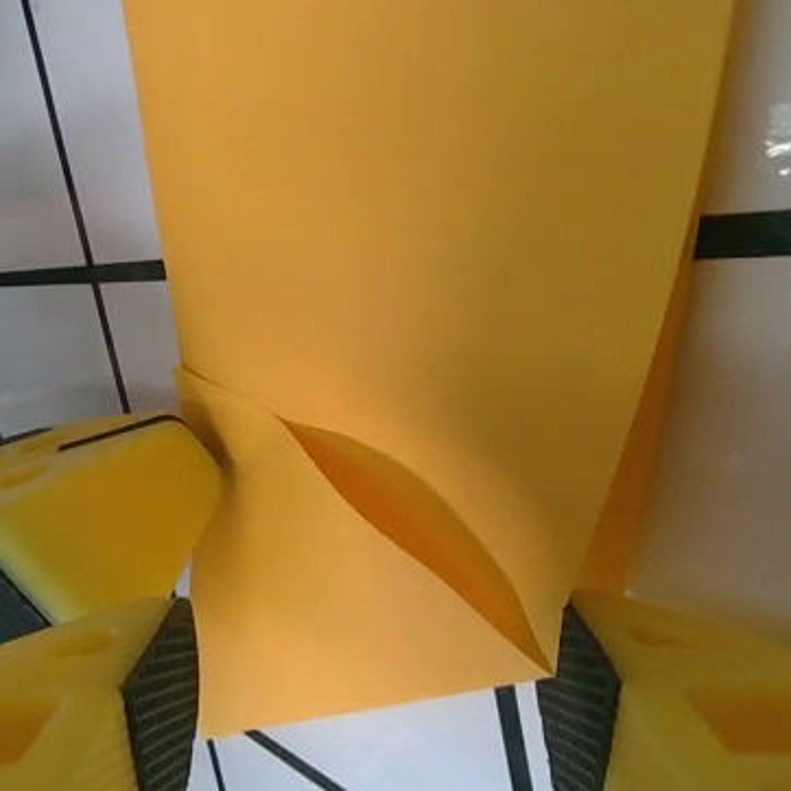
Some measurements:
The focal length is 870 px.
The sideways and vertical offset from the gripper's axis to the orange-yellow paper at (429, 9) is 0.6 centimetres right and 6.1 centimetres up.
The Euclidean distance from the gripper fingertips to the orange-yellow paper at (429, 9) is 6.8 centimetres.
